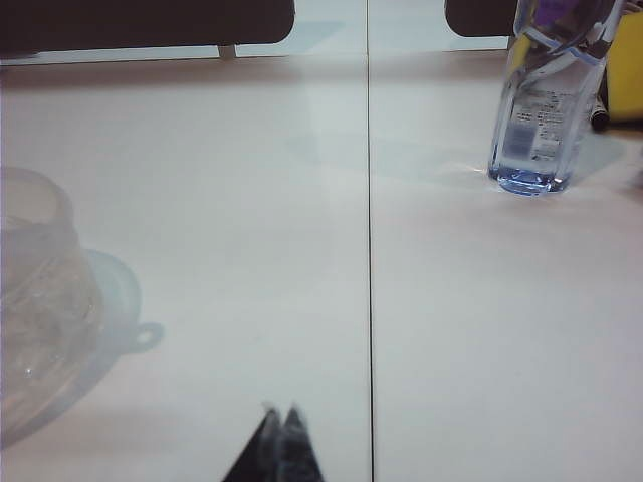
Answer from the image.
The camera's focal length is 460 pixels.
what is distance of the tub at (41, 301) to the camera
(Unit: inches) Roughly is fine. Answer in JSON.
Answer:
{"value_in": 9}
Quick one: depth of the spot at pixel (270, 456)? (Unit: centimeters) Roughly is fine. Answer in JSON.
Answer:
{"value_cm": 8}
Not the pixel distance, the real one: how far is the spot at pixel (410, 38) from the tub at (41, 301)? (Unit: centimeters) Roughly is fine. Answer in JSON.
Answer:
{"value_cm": 63}
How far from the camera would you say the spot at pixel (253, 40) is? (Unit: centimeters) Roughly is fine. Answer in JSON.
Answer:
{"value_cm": 63}
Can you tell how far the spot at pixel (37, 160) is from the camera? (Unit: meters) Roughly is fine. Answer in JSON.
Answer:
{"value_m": 0.44}
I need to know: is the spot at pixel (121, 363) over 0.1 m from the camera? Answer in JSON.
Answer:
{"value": true}
